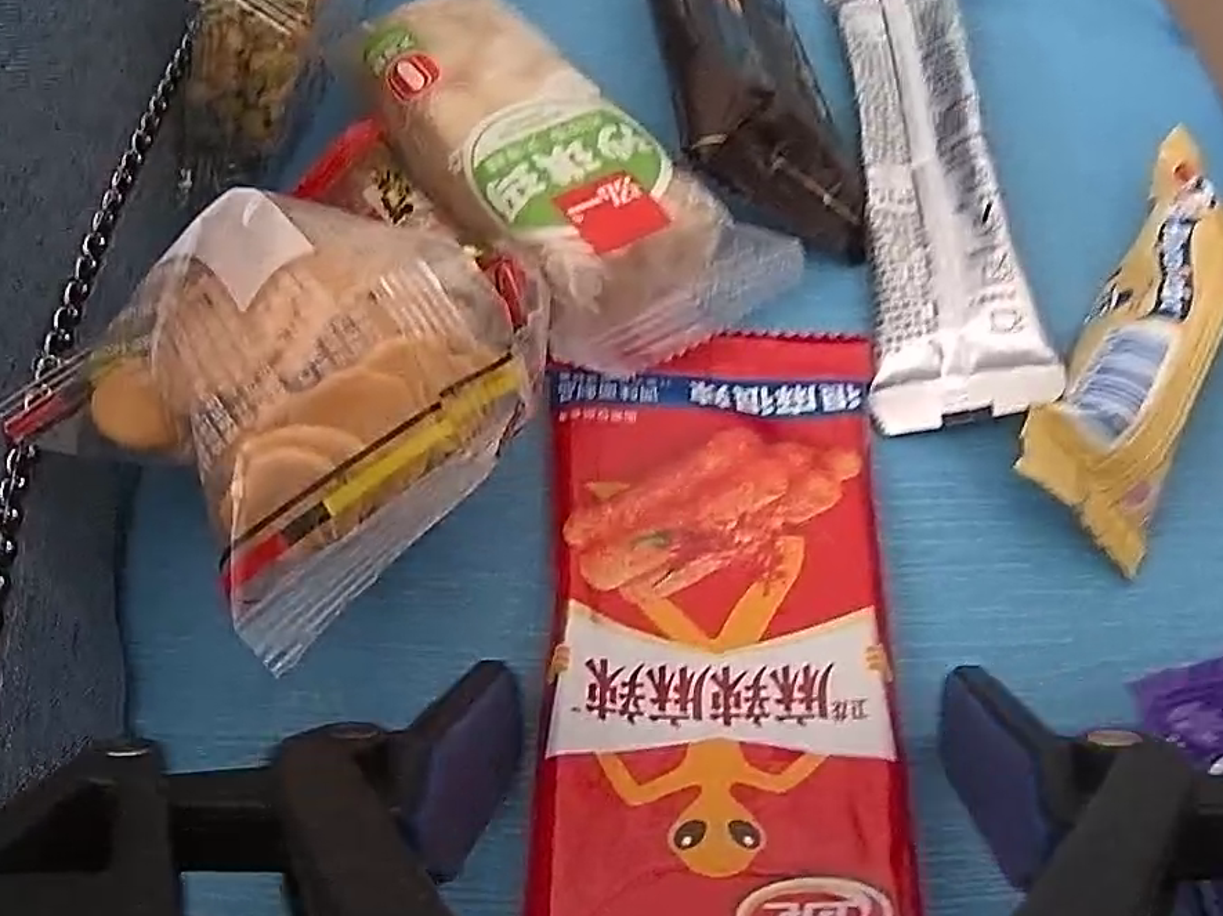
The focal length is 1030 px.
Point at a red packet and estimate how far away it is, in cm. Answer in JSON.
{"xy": [717, 815], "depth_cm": 14.9}
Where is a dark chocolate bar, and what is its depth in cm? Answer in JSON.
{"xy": [756, 129], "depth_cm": 21.0}
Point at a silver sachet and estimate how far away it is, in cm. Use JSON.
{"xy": [963, 341], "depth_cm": 20.8}
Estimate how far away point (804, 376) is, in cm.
20.8
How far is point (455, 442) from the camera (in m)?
0.149
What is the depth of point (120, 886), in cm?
6.4
